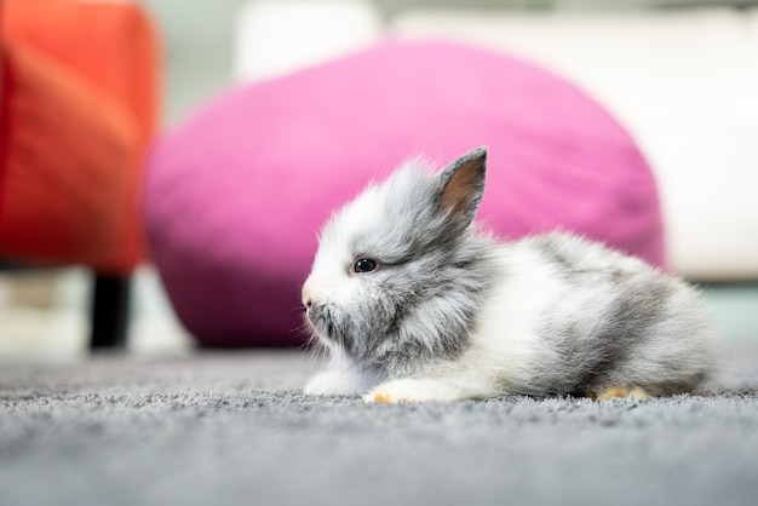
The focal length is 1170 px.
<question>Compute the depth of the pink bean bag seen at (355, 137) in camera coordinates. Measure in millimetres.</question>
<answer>I'd estimate 1936 mm.</answer>
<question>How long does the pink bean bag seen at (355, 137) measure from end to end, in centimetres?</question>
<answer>Roughly 82.0 cm.</answer>
